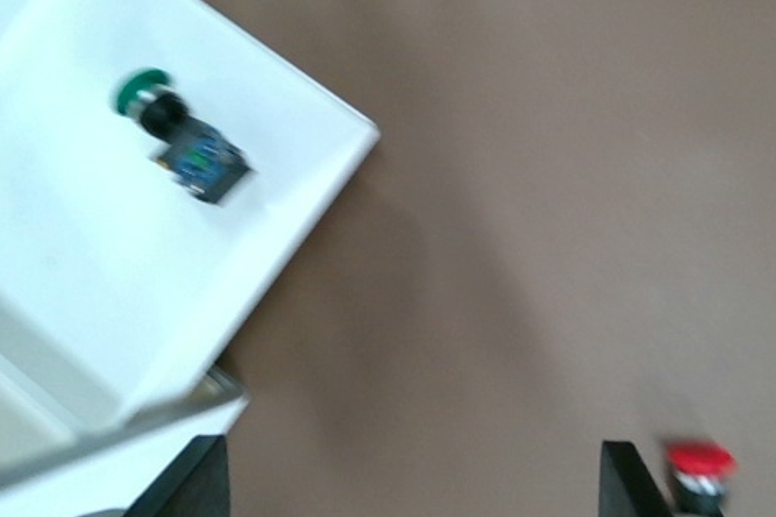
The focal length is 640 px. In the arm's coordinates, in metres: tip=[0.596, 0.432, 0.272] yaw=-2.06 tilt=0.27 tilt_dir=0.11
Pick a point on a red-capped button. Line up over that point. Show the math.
Red-capped button: pixel (696, 458)
Spot straight below the gripper: (504, 352)
Offset right in the picture: about 0.118 m
Offset up in the picture: about -0.061 m
Picture right, in the arm's axes = (cos(yaw), sin(yaw)) = (cos(-2.06), sin(-2.06)) = (-0.470, -0.883)
Picture up, in the arm's axes = (-sin(yaw), cos(yaw)) = (0.883, -0.470)
Move = offset right * picture right + offset up * picture up = 0.118 * (-0.470, -0.883) + (-0.061) * (0.883, -0.470) = (-0.109, -0.076) m
New position = tip + move = (0.596, 0.432) + (-0.109, -0.076) = (0.487, 0.356) m
Distance to move = sqrt((-0.109)^2 + (-0.076)^2) = 0.133 m
Lined up before the move (within 0.02 m)? 0.133 >= 0.02, so no
